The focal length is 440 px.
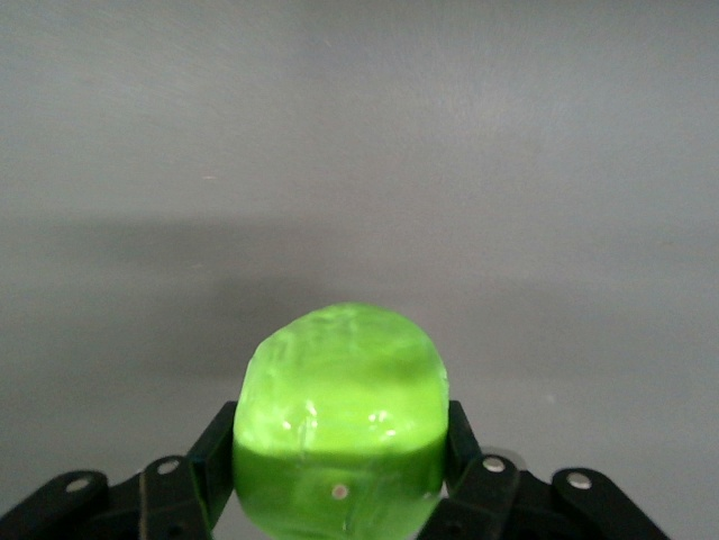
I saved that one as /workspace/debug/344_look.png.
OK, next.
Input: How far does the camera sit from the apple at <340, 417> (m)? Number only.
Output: 0.116
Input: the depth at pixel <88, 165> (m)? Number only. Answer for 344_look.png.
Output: 0.281
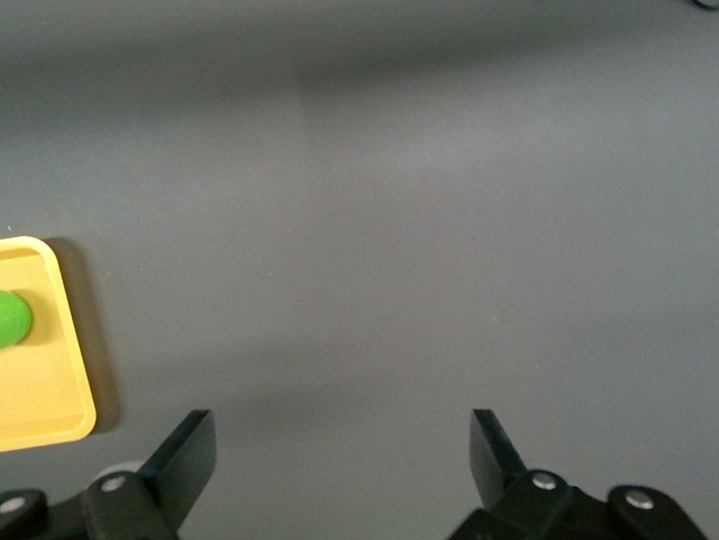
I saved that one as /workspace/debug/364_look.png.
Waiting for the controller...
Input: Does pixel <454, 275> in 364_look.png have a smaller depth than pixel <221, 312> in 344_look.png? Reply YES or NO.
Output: NO
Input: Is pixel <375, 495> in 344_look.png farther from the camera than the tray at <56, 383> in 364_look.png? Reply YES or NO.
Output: NO
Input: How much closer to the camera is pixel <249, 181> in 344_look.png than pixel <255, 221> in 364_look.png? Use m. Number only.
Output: 0.254
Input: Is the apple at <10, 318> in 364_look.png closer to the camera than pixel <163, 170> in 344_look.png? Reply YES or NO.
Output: NO
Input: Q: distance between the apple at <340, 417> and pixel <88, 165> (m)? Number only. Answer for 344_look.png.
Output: 0.262
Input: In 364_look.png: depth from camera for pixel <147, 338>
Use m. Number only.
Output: 0.562
